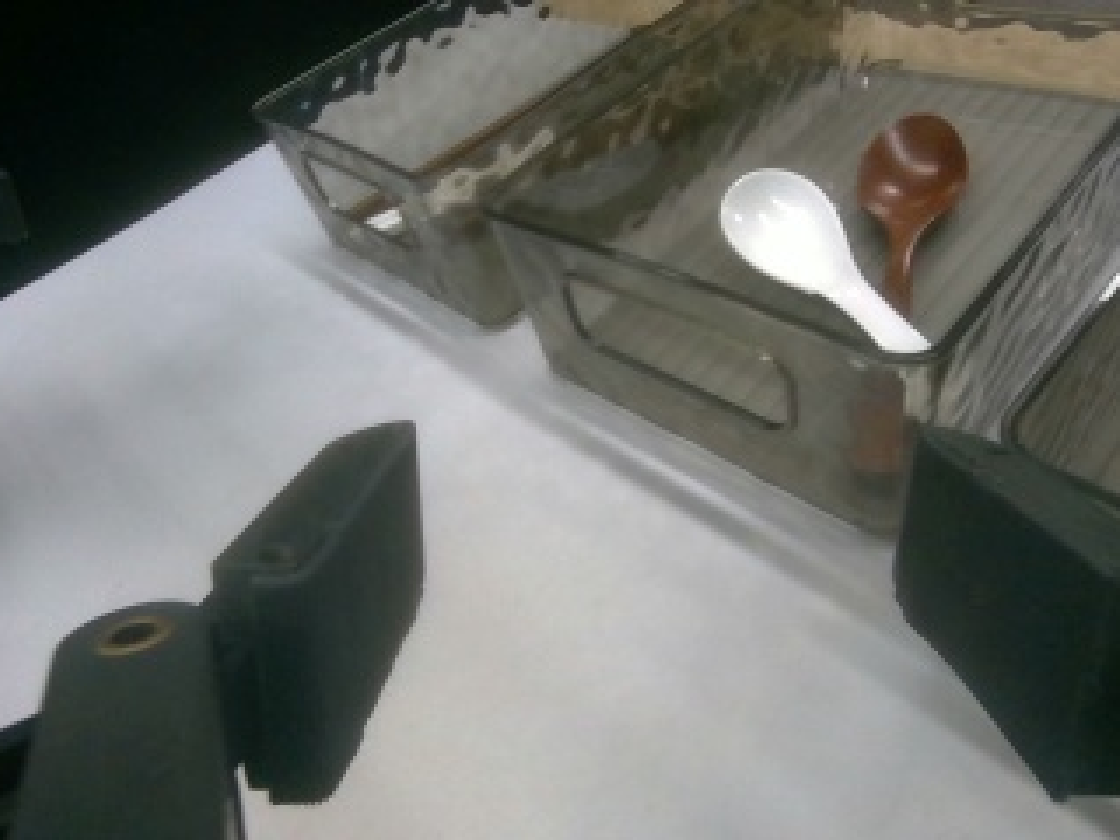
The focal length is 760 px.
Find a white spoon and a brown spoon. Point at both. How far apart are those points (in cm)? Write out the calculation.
White spoon: pixel (778, 218), depth ≈ 29.7 cm
Brown spoon: pixel (915, 166), depth ≈ 29.7 cm
Offset across the image ≈ 5.7 cm
Depth offset = 29.7 - 29.7 = 0.0 cm
Distance = sqrt(offset across the image^2 + depth offset^2) = sqrt(5.7^2 + 0.0^2) = 5.7 cm
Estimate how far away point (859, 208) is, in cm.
31.9
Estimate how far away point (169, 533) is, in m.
0.291
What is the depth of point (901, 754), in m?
0.183
